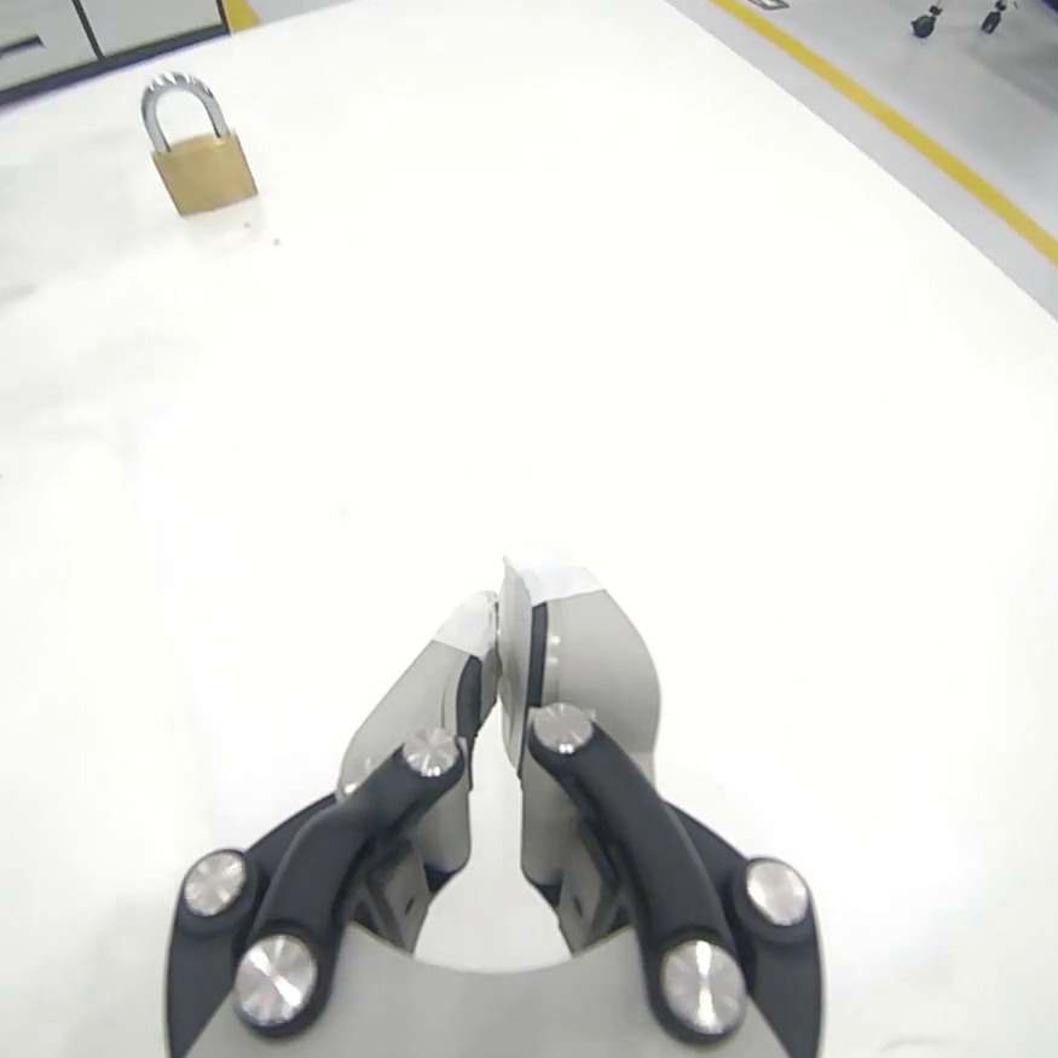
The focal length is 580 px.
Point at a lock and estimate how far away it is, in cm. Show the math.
Location: (198, 160)
Opposite edges: (151, 157), (229, 128)
Size in pixels = sqrt((229 - 151)**2 + (157 - 128)**2) = 83 px
Physical size ~ 4.3 cm
Depth = focal length * physical size / size in pixels = 580 * 4.3 / 83 = 30.0 cm
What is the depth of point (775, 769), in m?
0.196
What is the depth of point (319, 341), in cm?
26.9
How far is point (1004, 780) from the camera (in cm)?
19.4
